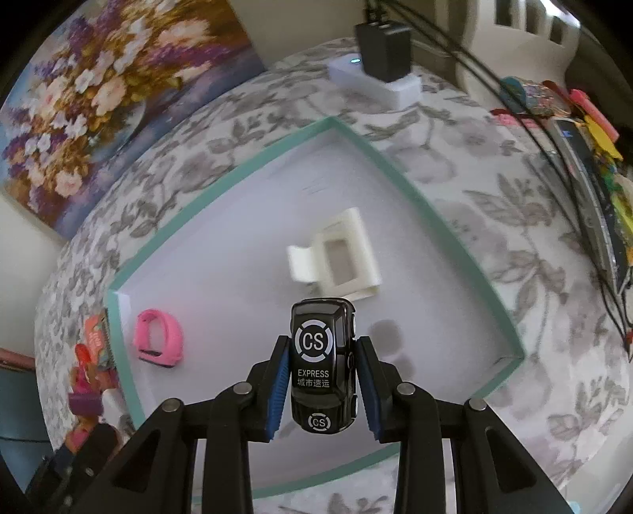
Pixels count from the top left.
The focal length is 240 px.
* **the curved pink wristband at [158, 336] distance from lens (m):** 0.190
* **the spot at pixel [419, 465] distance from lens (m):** 0.044
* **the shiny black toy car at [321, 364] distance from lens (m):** 0.102
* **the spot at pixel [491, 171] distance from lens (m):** 0.161
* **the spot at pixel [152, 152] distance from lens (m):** 0.304
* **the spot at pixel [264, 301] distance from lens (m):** 0.173
